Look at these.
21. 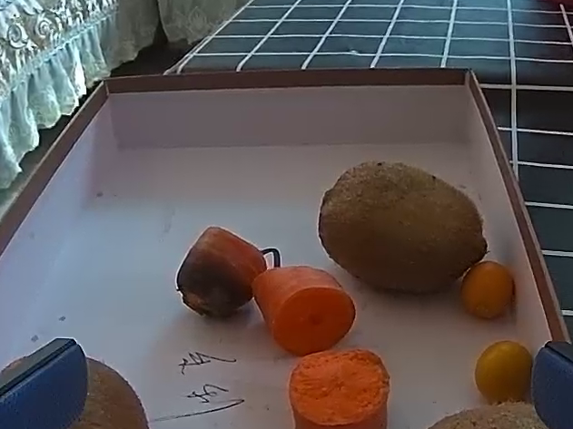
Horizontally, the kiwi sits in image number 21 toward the right.
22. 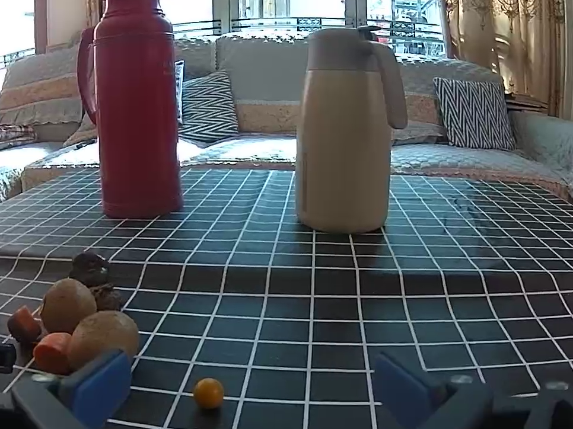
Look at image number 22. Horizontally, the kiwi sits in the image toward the left.
